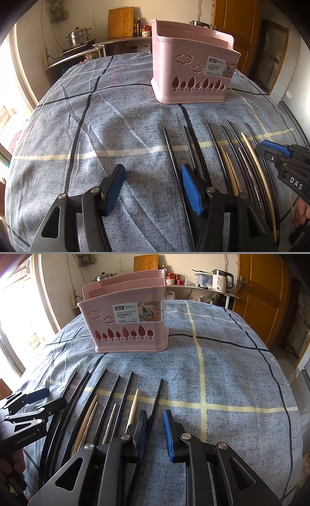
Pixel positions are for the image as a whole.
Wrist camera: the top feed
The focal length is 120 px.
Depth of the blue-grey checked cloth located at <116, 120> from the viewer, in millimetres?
163 mm
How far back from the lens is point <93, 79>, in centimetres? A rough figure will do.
26 cm
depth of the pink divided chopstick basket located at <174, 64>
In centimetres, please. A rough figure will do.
14 cm
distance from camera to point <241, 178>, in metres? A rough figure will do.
0.11 m
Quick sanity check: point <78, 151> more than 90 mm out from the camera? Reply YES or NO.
YES
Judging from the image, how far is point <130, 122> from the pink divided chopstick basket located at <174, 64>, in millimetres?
103 mm
